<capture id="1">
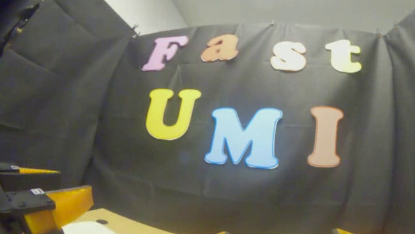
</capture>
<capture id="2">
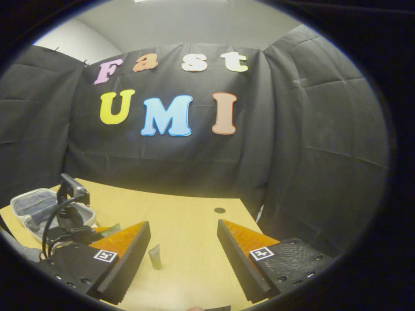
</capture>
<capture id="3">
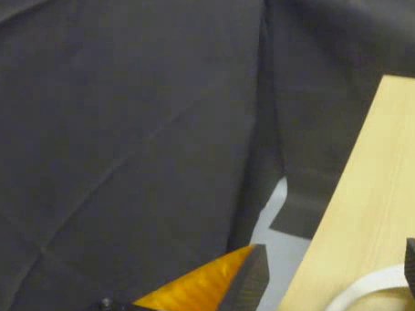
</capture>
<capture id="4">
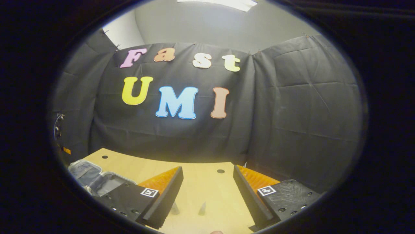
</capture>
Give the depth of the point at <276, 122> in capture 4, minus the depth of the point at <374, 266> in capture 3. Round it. 45 centimetres.
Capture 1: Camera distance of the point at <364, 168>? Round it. 66 centimetres.
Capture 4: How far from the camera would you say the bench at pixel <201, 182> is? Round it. 53 centimetres.
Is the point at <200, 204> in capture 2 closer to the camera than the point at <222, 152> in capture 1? Yes.
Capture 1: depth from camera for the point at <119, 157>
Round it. 105 centimetres.
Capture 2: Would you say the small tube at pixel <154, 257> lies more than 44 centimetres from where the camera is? No.
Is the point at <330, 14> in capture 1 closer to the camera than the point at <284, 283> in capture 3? No.
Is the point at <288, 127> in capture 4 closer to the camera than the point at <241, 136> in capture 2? Yes.
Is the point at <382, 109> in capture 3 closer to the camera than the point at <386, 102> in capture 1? Yes.
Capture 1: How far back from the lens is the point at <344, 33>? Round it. 92 centimetres.
